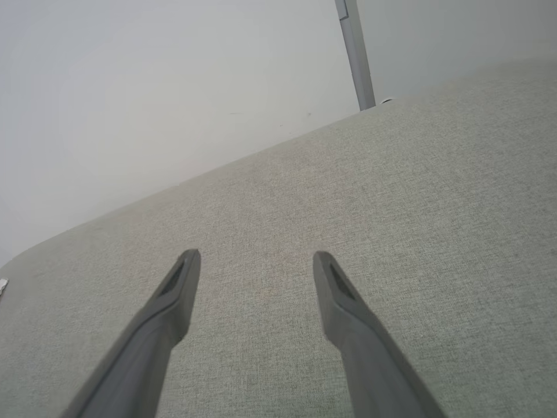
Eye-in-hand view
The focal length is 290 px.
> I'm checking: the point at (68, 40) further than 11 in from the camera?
Yes.
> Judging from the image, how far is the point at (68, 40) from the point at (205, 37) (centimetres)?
About 26 cm.
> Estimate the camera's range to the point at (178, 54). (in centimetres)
About 54 cm.
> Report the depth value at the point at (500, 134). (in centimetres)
About 27 cm.
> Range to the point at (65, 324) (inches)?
About 11 in.
